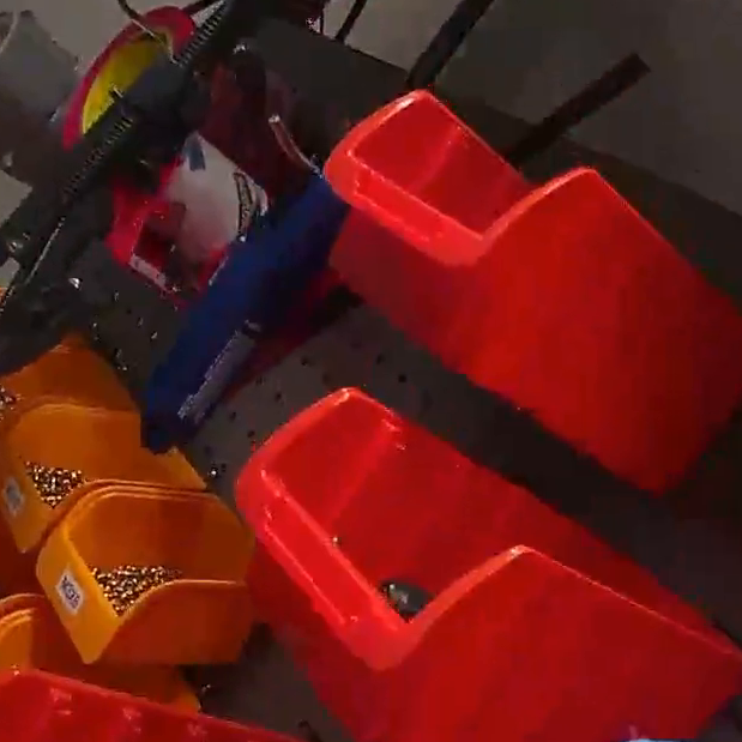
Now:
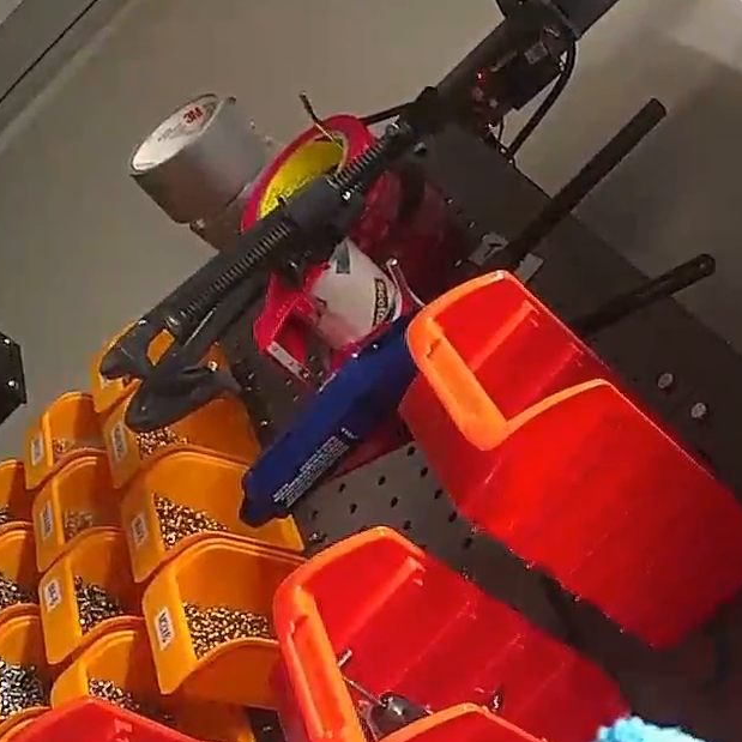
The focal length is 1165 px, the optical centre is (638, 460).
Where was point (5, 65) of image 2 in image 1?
out of view
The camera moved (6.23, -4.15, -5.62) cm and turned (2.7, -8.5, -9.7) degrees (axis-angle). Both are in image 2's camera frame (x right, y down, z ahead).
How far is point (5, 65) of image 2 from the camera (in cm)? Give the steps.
In image 1: out of view, so can't triangulate
Estimated depth ~ 214.3 cm
